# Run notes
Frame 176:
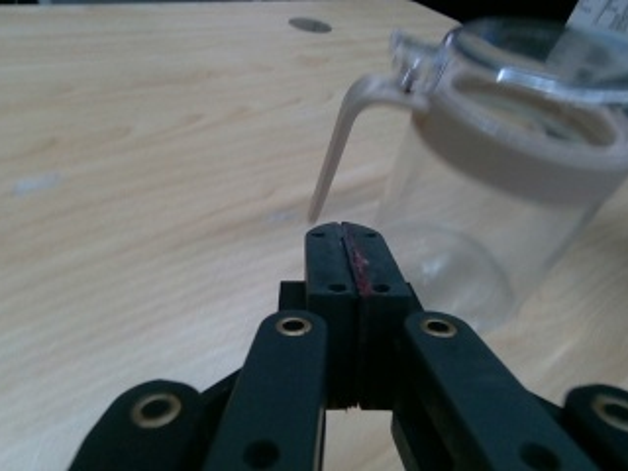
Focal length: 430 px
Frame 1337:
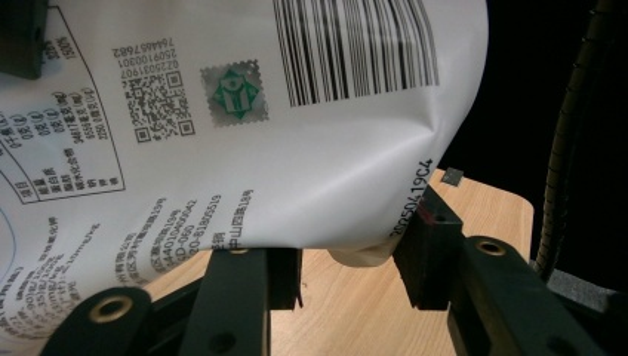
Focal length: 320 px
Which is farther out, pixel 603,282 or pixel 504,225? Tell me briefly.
Pixel 603,282 is the farther one.

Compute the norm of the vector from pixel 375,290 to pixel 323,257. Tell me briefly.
Just about 2.0 inches.

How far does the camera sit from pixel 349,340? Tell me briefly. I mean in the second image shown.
Looks like 8.1 inches.

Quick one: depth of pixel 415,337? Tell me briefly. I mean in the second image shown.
It's 8.3 inches away.

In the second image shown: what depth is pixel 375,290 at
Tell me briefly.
9.5 inches or so.

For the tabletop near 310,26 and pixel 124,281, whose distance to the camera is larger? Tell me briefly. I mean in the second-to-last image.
Looks like the tabletop near 310,26.

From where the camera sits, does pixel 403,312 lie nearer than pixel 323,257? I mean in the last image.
Yes.

